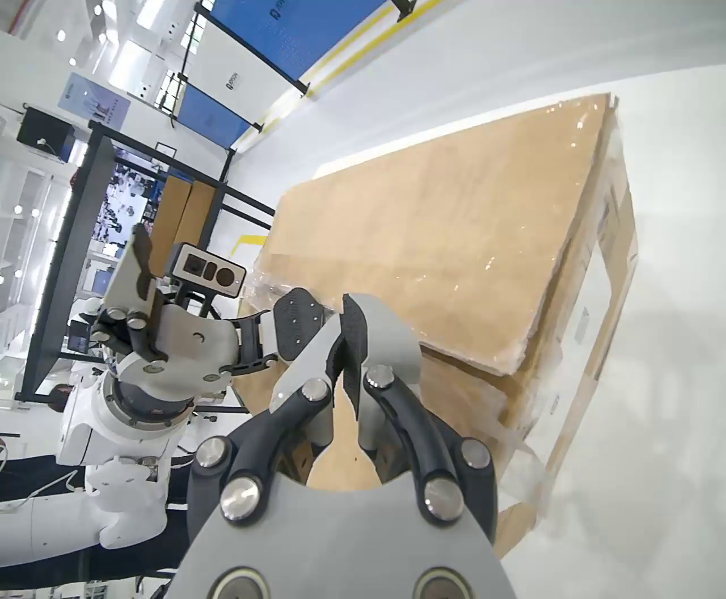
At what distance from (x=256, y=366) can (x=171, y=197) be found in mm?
806

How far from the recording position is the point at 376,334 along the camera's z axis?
86 millimetres

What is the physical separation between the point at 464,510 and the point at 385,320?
51 millimetres

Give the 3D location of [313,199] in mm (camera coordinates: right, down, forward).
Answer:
(-42, -103, 278)

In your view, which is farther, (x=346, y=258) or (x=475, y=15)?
(x=475, y=15)

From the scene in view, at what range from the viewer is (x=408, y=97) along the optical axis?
4.744 feet

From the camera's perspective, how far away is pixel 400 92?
1.512 meters

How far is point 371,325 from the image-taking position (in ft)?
0.287

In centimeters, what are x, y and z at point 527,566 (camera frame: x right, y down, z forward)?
(13.6, 20.6, 20.3)

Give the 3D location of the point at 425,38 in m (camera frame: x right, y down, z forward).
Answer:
(0.412, -1.528, 1.481)

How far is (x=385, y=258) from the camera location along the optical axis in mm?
176

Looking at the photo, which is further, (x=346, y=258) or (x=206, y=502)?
(x=346, y=258)

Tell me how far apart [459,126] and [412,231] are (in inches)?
12.33

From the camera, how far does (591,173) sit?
0.334 feet

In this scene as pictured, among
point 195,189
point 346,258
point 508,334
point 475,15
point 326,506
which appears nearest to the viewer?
point 326,506

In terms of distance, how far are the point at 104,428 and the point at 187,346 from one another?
12.3cm

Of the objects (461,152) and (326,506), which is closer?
(326,506)

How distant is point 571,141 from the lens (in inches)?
4.24

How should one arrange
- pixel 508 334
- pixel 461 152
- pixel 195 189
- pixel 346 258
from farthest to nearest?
pixel 195 189
pixel 346 258
pixel 461 152
pixel 508 334

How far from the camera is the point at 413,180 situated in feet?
0.576

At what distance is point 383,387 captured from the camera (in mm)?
73

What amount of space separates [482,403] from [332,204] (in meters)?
0.198

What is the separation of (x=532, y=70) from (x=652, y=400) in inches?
51.60
